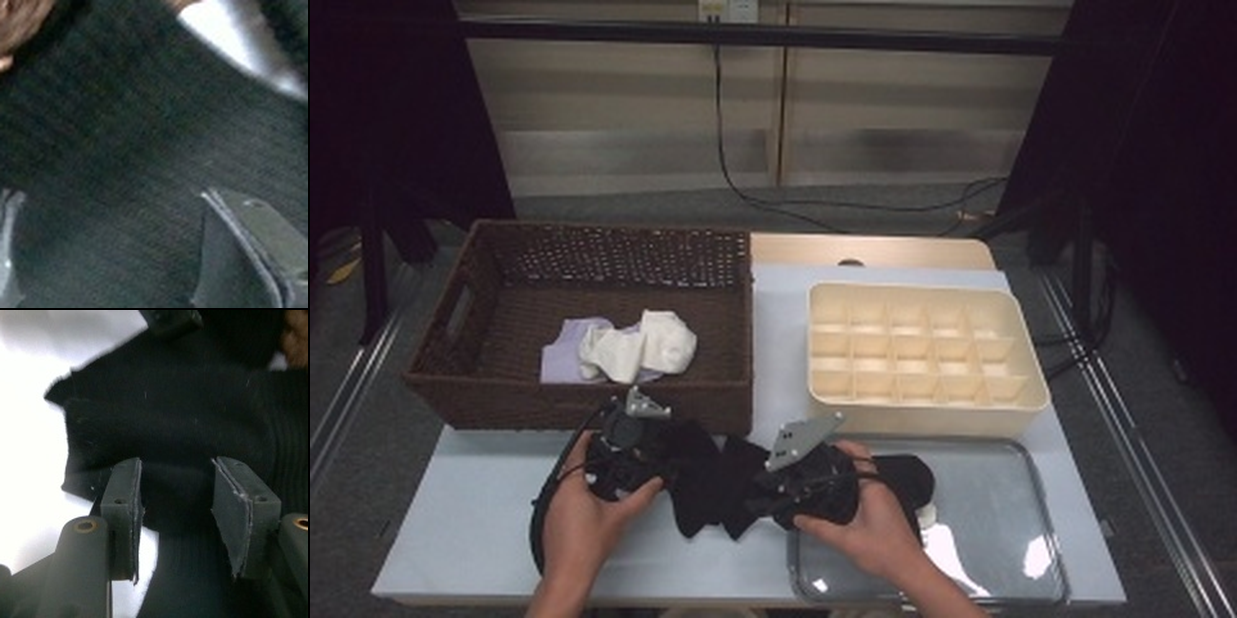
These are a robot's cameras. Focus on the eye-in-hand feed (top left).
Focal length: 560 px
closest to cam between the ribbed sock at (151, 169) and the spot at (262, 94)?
Closer: the ribbed sock at (151, 169)
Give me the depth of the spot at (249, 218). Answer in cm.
The camera is 8.8 cm from the spot at (249, 218).
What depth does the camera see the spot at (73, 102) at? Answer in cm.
Its depth is about 9.7 cm.
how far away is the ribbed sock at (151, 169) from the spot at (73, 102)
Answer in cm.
roughly 2.0 cm
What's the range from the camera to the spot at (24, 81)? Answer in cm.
Looks like 8.9 cm.
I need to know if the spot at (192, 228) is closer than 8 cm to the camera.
No.
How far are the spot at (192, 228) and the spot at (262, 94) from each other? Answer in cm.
Roughly 3.9 cm in a straight line.
